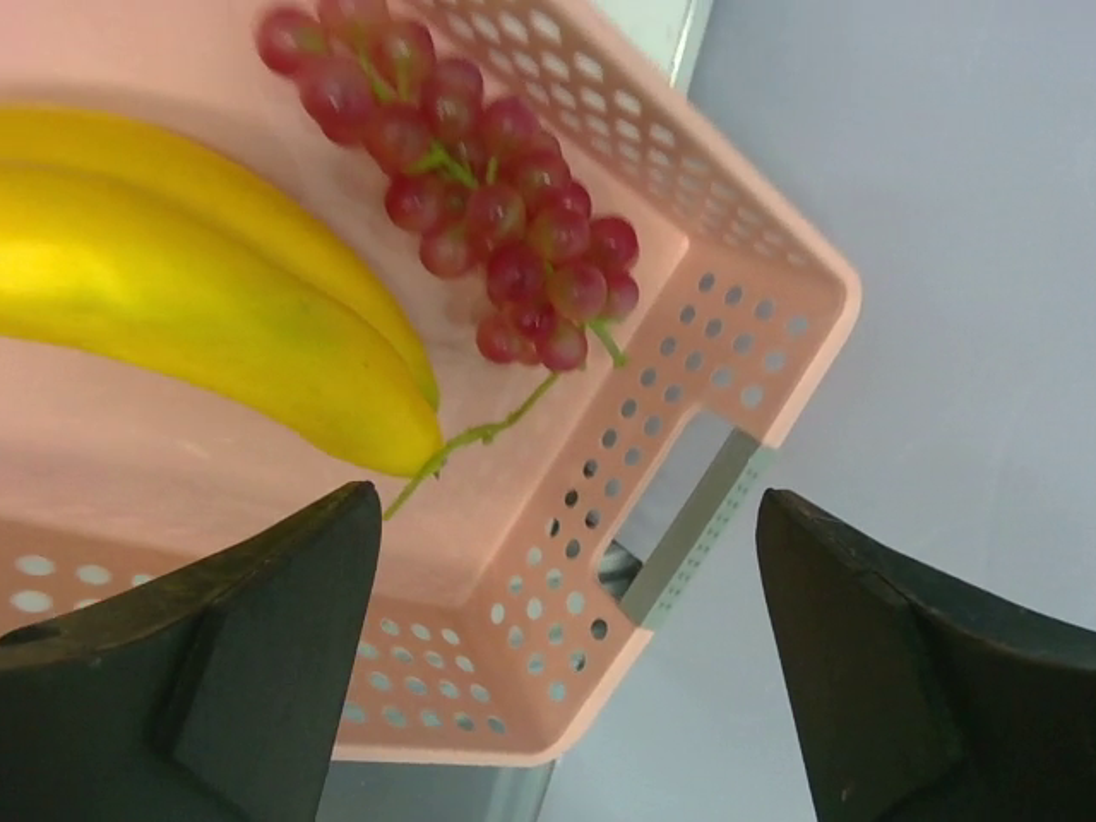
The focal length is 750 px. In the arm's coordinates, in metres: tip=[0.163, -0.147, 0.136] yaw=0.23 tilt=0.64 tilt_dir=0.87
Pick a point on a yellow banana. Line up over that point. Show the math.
Yellow banana: at (153, 274)
Where the gripper would land: (413, 346)
Gap right in the picture ≈ -0.061 m
Gap up in the picture ≈ 0.038 m
Picture right, in the arm's axes = (cos(yaw), sin(yaw)) = (cos(0.23), sin(0.23)) = (0.974, 0.228)
Picture up, in the arm's axes = (-sin(yaw), cos(yaw)) = (-0.228, 0.974)
Move = gap right × picture right + gap up × picture up = -0.061 × (0.974, 0.228) + 0.038 × (-0.228, 0.974) = (-0.068, 0.023) m
New position = tip + move = (0.163, -0.147) + (-0.068, 0.023) = (0.095, -0.124) m
Distance to move = √((-0.068)² + 0.023²) = 0.072 m
Already lined up (within 0.02 m)? 0.072 ≥ 0.02, so no
